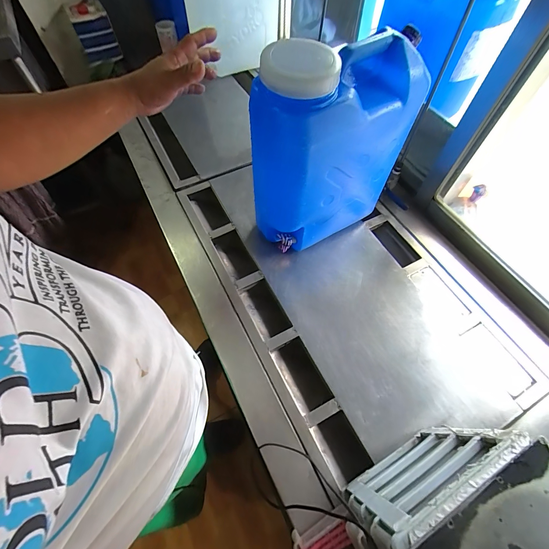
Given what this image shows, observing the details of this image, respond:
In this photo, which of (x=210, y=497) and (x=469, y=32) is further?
(x=210, y=497)

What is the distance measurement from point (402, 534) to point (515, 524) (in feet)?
0.39

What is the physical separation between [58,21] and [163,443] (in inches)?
64.87

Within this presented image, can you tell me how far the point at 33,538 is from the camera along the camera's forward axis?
0.16 metres

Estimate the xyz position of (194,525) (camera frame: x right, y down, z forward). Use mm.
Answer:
(-258, 810, 941)

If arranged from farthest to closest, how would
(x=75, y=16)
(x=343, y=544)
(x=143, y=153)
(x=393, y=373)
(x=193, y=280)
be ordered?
(x=75, y=16)
(x=143, y=153)
(x=193, y=280)
(x=393, y=373)
(x=343, y=544)

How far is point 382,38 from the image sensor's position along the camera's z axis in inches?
18.18

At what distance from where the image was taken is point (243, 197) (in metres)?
0.81

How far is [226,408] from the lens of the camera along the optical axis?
1.09m

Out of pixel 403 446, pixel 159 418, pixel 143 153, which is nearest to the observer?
pixel 159 418

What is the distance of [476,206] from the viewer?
80.9 centimetres

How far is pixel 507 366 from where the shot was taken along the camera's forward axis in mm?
622

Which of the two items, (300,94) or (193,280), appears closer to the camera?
(300,94)

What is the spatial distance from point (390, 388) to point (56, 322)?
1.922ft

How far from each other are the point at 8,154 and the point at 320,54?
41.5cm

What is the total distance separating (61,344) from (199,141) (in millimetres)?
1204

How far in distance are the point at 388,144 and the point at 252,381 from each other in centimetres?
54.4

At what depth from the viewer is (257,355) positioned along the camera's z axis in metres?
0.64

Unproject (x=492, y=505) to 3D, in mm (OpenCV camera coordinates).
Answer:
(237, 251, 317)

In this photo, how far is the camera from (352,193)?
2.020 ft

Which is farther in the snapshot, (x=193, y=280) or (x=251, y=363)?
(x=193, y=280)

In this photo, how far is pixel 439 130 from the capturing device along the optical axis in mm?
720

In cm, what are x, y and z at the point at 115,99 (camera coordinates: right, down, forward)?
(-20.7, -22.9, 38.2)
